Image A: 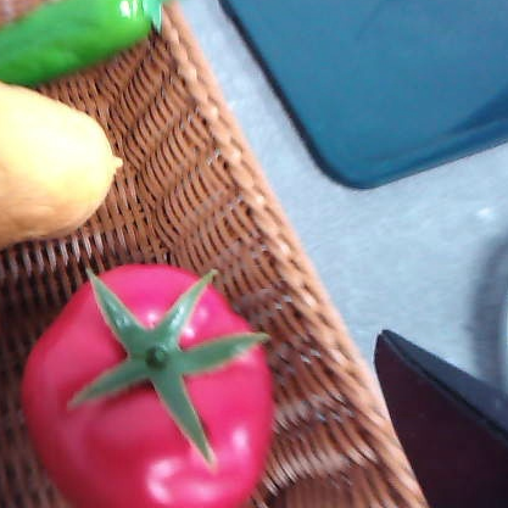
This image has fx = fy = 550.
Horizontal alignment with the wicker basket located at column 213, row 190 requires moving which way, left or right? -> right
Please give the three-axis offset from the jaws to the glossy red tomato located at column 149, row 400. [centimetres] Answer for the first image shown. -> left by 0.8 cm, down by 2.9 cm, forward by 1.9 cm
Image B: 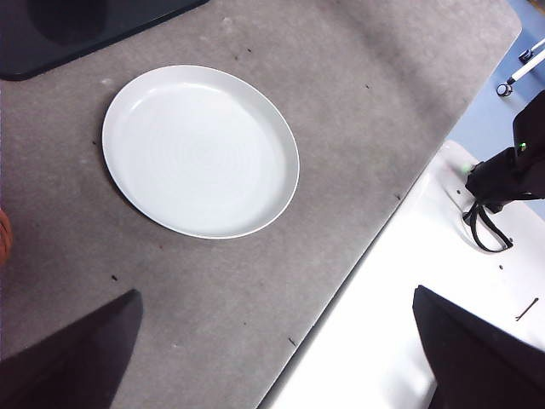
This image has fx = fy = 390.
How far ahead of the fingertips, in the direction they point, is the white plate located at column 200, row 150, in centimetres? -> 27.2 cm
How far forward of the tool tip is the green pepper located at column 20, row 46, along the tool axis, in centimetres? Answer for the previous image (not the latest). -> 14.3 cm
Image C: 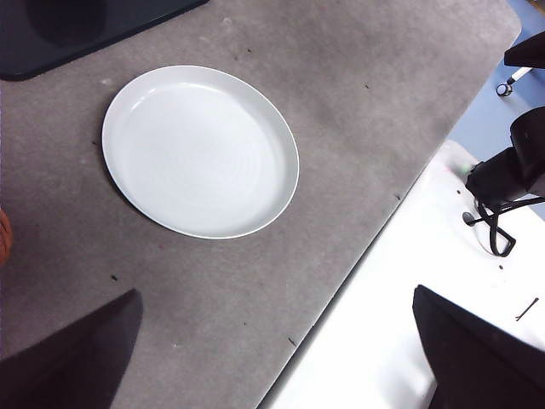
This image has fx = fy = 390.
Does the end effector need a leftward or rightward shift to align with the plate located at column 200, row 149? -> left
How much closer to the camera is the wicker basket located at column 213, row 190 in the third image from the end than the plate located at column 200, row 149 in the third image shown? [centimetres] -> 16.3 cm
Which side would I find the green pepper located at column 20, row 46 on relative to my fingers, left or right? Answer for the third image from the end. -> left
